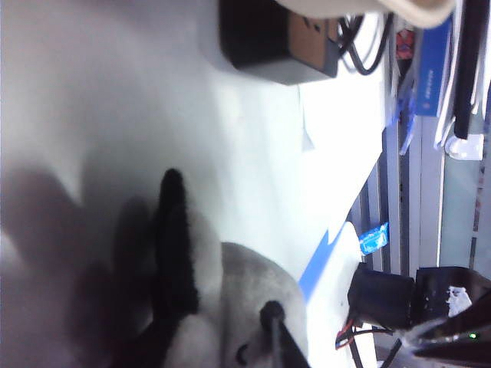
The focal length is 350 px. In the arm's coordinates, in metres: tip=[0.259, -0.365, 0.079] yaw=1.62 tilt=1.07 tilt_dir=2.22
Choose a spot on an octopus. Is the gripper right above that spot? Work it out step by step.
Octopus: pixel (253, 307)
Going straight down, the gripper lands at: (207, 321)
Error right in the picture ≈ 0.018 m
Error up in the picture ≈ -0.001 m
Picture right, in the arm's axes = (cos(yaw), sin(yaw)) = (cos(1.62), sin(1.62)) = (-0.049, 0.999)
Picture up, in the arm's axes = (-sin(yaw), cos(yaw)) = (-0.999, -0.049)
Move = error right × picture right + error up × picture up = 0.018 × (-0.049, 0.999) + (-0.001) × (-0.999, -0.049) = (0.000, 0.018) m
New position = tip + move = (0.259, -0.365) + (0.000, 0.018) = (0.259, -0.347) m
Distance to move = √(0.000² + 0.018²) = 0.018 m
Lined up (within 0.02 m)? 0.018 < 0.02, so yes
